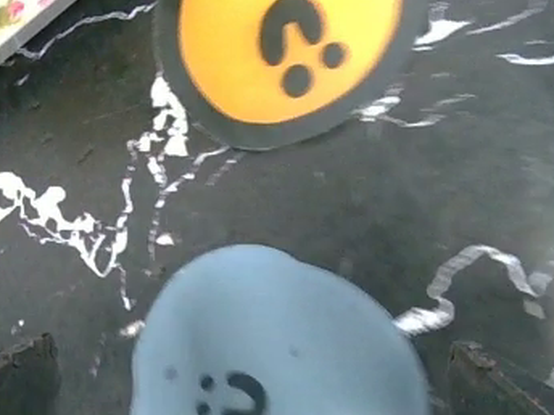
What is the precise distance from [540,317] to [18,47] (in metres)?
0.179

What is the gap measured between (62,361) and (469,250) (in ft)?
0.406

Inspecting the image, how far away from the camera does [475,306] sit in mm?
176

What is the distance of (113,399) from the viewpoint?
20.1 cm

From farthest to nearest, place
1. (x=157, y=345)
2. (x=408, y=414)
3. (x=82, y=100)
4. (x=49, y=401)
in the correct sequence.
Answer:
(x=82, y=100) → (x=157, y=345) → (x=408, y=414) → (x=49, y=401)

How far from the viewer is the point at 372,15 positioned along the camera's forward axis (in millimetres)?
199

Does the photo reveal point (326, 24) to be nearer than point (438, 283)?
No

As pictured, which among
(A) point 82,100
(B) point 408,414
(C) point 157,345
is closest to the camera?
(B) point 408,414

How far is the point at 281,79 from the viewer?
204 millimetres

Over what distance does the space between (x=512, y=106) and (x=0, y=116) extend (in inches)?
6.29

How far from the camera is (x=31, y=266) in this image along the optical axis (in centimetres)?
21.9

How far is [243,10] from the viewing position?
0.212 meters

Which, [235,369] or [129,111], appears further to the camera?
[129,111]

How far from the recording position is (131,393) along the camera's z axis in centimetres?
20.0

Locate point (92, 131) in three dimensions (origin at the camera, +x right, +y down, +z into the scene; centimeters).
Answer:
(-5.7, -2.3, 22.1)

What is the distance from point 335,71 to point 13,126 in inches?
4.23

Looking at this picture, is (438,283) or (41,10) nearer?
(438,283)

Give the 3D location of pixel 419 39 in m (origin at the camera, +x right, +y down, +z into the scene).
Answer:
(0.039, -0.045, 0.194)

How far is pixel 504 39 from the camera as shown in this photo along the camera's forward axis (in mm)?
187

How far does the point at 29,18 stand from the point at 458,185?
0.136 meters

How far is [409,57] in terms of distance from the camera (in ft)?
0.637

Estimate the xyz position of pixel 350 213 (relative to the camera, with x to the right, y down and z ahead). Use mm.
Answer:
(20, 2, 191)

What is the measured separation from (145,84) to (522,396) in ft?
0.502
